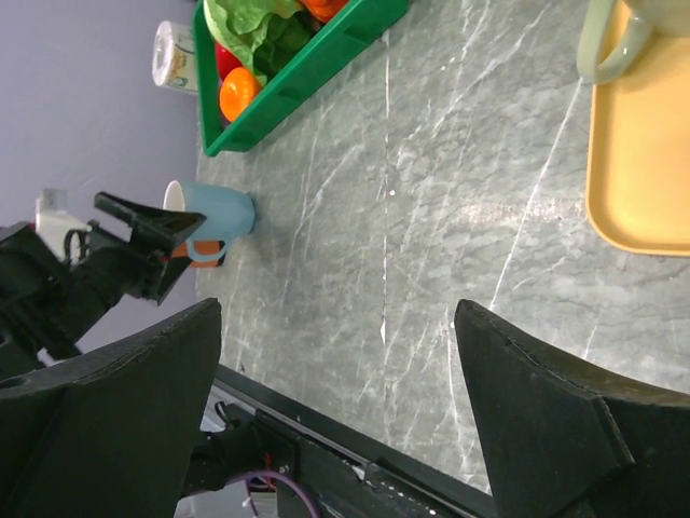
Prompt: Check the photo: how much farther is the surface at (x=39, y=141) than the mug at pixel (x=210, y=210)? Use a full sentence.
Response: Seen from the camera, the surface at (x=39, y=141) lies further off than the mug at pixel (x=210, y=210) by about 10.1 centimetres.

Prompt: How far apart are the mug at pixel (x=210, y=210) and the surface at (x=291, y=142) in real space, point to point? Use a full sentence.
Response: The segment joining the mug at pixel (x=210, y=210) and the surface at (x=291, y=142) has a length of 14.2 centimetres.

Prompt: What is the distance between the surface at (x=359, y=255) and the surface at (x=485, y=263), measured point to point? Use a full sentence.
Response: In the real scene, the surface at (x=359, y=255) and the surface at (x=485, y=263) are separated by 15.3 centimetres, point to point.

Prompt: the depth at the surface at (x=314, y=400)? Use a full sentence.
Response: From the look of it, the surface at (x=314, y=400) is 52.2 centimetres from the camera.

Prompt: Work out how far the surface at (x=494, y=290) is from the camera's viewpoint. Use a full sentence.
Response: The surface at (x=494, y=290) appears at a camera distance of 33.9 centimetres.

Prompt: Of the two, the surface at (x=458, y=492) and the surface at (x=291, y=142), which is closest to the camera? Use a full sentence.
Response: In the comparison between the surface at (x=458, y=492) and the surface at (x=291, y=142), the closer to the camera is the surface at (x=458, y=492).

